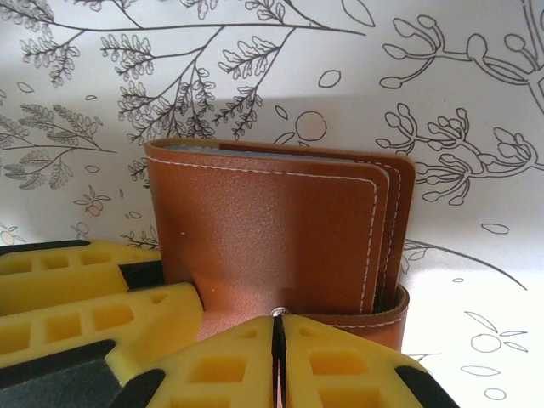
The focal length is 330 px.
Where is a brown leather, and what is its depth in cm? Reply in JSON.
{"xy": [299, 234], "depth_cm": 9.2}
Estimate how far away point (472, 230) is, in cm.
9.4
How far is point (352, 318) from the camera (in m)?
0.10
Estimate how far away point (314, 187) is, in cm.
8.5
